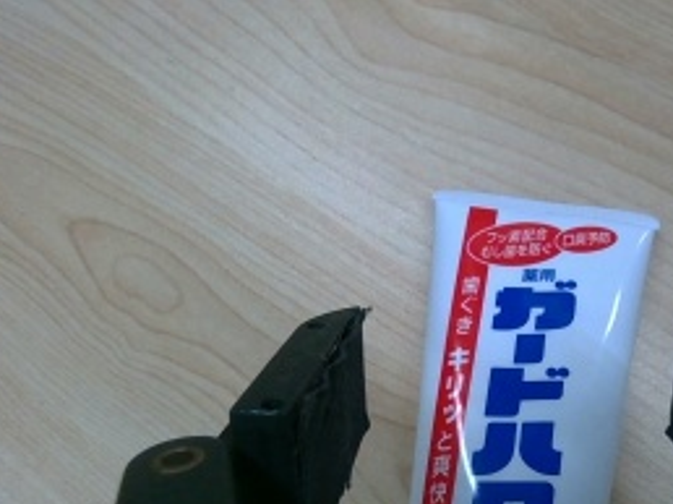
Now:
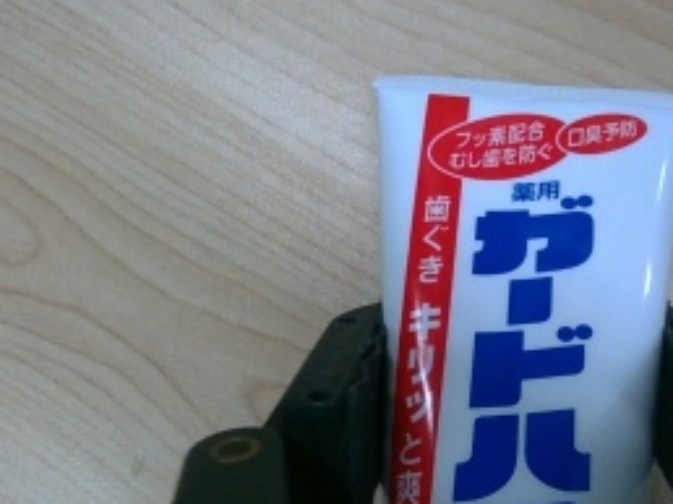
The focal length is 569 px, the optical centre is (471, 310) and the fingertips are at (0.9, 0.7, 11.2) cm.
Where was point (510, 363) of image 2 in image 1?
[513, 389]
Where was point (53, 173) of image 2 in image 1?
[193, 249]
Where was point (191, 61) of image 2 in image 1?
[293, 175]
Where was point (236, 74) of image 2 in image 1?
[324, 185]
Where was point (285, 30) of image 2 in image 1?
[360, 155]
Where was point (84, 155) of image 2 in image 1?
[215, 237]
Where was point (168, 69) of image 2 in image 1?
[277, 180]
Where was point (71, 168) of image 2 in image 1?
[206, 246]
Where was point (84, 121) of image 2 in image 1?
[217, 214]
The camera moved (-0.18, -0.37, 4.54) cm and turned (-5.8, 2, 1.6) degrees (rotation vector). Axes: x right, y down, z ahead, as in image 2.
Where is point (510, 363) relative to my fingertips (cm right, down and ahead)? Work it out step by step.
In image 1: (513, 389)
Lens distortion: small
With the camera's turn undone = (513, 389) rotated by (5.8, -2, -1.6) degrees = (494, 330)
Parallax in y = 330 − 363 = -33 px
Pixels from centre = 330 − 310 = 20 px
Depth = (focal length × move down − pixels from centre × move ahead) / parallax = (569 × (-0.37) − 20 × 4.54) / (-33) = (-210.53 − 90.8) / (-33) = -301.33 / (-33) = 9.1 cm
Right of the camera = (x − centre x) × depth / focal length = (510 − 471) × 9.1 / 569 = 0.6 cm
Down from the camera = (y − centre y) × depth / focal length = (363 − 310) × 9.1 / 569 = 0.8 cm
Offset = (right, down, depth) − fingertips = (0.6, 0.8, 9.1) − (0.9, 0.7, 11.2) = (-0.3, 0.1, -2.1) cm
Between the fingers? yes
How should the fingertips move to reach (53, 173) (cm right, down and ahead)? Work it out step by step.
In image 1: (193, 249)
Lens distortion: small
With the camera's turn undone = (193, 249) rotated by (5.8, -2, -1.6) degrees = (161, 197)
Parallax in x = 161 − 53 = 108 px
Pixels from centre = 161 − 471 = -310 px
Depth = (focal length × move right − pixels from centre × move ahead) / parallax = (569 × (-0.18) − (-310) × 4.54) / 108 = (-102.42 − (-1407.4)) / 108 = 1304.98 / 108 = 12.1 cm
Right of the camera = (x − centre x) × depth / focal length = (53 − 471) × 12.1 / 569 = -8.9 cm
Down from the camera = (y − centre y) × depth / focal length = (173 − 310) × 12.1 / 569 = -2.9 cm
Offset = (right, down, depth) − fingertips = (-8.9, -2.9, 12.1) − (0.9, 0.7, 11.2) = (-9.8, -3.6, 0.9) cm
Between the fingers? no
